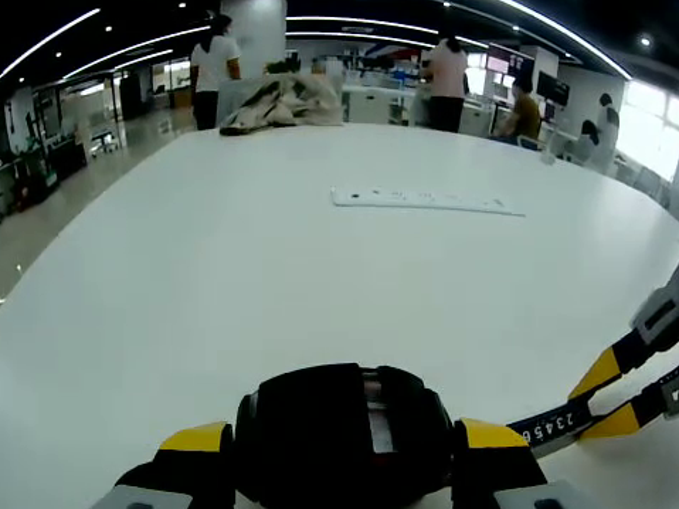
[request] For this image, is the camera closer to the spot at (x=289, y=65) or not, when compared with the spot at (x=376, y=61)? Return a boolean.
[reply] True
[request] Is the spot at (x=322, y=38) less than 2.5 m from the camera? Return a boolean.
[reply] False
[request] depth check: the spot at (x=454, y=63) vs the spot at (x=115, y=281), which is farther
[reply] Farther: the spot at (x=454, y=63)
[request] How far off is the spot at (x=228, y=209) from whoever took this picture? Roughly is fine.
[reply] Depth: 0.4 m.
[request] More than 0.089 m between the camera and the spot at (x=611, y=321)? Return a boolean.
[reply] True
[request] Give me the direct distance from the spot at (x=454, y=63) to the spot at (x=115, y=281). Roughly is fine.
[reply] Around 3.0 m.
